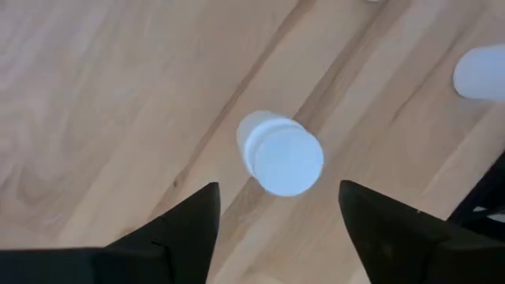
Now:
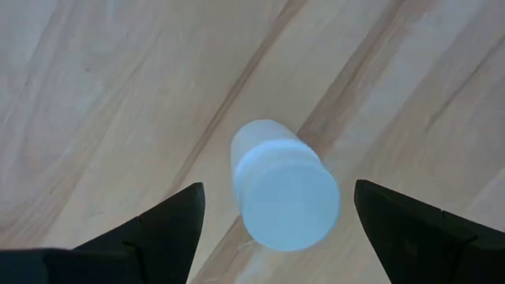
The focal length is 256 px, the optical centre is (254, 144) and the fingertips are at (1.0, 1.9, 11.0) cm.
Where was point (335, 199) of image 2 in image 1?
[319, 157]
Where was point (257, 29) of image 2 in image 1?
[260, 40]
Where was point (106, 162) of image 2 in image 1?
[135, 143]
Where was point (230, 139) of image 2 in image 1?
[236, 126]
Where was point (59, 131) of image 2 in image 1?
[98, 117]
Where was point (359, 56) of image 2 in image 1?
[338, 62]
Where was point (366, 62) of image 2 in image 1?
[344, 67]
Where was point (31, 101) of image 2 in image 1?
[77, 91]
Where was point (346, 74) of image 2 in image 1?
[328, 76]
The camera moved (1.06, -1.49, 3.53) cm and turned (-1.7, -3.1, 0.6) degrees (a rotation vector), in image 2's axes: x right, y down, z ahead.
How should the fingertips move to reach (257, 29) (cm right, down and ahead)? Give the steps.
Match in image 1: (260, 40)
Lens distortion: small
With the camera's turn undone = (260, 40) rotated by (1.7, 3.1, -0.6) degrees = (273, 31)
Shift in x = 273 − 257 = 16 px
Pixels from centre = 273 − 254 = 19 px
Depth = (focal length × move right − pixels from centre × move ahead) / shift = (256 × 1.06 − 19 × 3.53) / 16 = (271.36 − 67.07) / 16 = 204.29 / 16 = 12.8 cm
Right of the camera = (x − centre x) × depth / focal length = (257 − 254) × 12.8 / 256 = 0.2 cm
Down from the camera = (y − centre y) × depth / focal length = (29 − 144) × 12.8 / 256 = -5.8 cm
Offset = (right, down, depth) − fingertips = (0.2, -5.8, 12.8) − (1.0, 1.9, 11.0) = (-0.8, -7.7, 1.8) cm
Would the fingertips close on that exact spot? no
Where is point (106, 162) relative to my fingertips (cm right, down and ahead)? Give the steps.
Match in image 1: (135, 143)
Lens distortion: small
With the camera's turn undone = (135, 143) rotated by (1.7, 3.1, -0.6) degrees = (151, 137)
Shift in x = 151 − 106 = 45 px
Pixels from centre = 151 − 254 = -103 px
Depth = (focal length × move right − pixels from centre × move ahead) / shift = (256 × 1.06 − (-103) × 3.53) / 45 = (271.36 − (-363.59)) / 45 = 634.95 / 45 = 14.1 cm
Right of the camera = (x − centre x) × depth / focal length = (106 − 254) × 14.1 / 256 = -8.2 cm
Down from the camera = (y − centre y) × depth / focal length = (162 − 144) × 14.1 / 256 = 1.0 cm
Offset = (right, down, depth) − fingertips = (-8.2, 1.0, 14.1) − (1.0, 1.9, 11.0) = (-9.2, -0.9, 3.1) cm
Would the fingertips close on that exact spot? no
